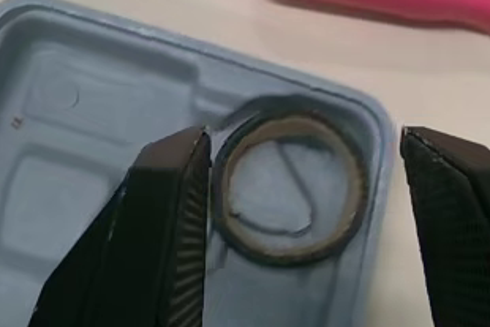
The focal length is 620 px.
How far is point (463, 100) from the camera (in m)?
0.207
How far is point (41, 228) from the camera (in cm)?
16.9
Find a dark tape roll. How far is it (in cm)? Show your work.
Position in the image: (278, 122)
Edge pixels: (289, 105), (289, 266)
Apparent size = 266 - 105 = 161 px
Real size ≈ 4.4 cm
Depth = focal length * real size / apparent size = 620 * 4.4 / 161 = 16.9 cm
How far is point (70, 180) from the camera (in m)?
0.174
